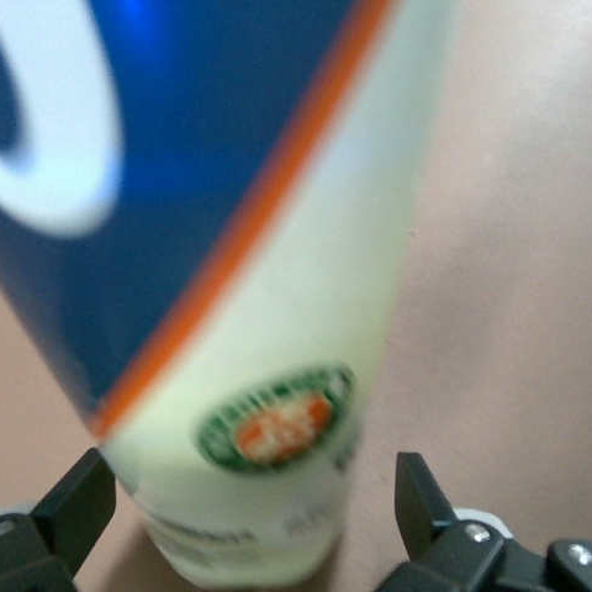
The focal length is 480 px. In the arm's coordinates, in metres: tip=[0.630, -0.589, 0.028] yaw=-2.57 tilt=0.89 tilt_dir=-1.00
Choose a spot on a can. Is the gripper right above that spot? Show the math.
Can: at (221, 273)
Where the gripper would land: (260, 510)
Gap right in the picture ≈ 0.005 m, ignoring height (the point only appears left of the landing spot because of the viewpoint)
Gap up in the picture ≈ -0.028 m, ignoring height (the point only appears above the landing spot because of the viewpoint)
Picture right, in the arm's axes = (cos(yaw), sin(yaw)) = (cos(-2.57), sin(-2.57)) = (-0.841, -0.541)
Picture up, in the arm's axes = (-sin(yaw), cos(yaw)) = (0.541, -0.841)
Move = gap right × picture right + gap up × picture up = 0.005 × (-0.841, -0.541) + (-0.028) × (0.541, -0.841) = (-0.019, 0.021) m
Goal = tip + move = (0.630, -0.589) + (-0.019, 0.021) = (0.611, -0.568) m
Distance to move = √((-0.019)² + 0.021²) = 0.028 m
Lined up (within 0.02 m)? 0.028 ≥ 0.02, so no
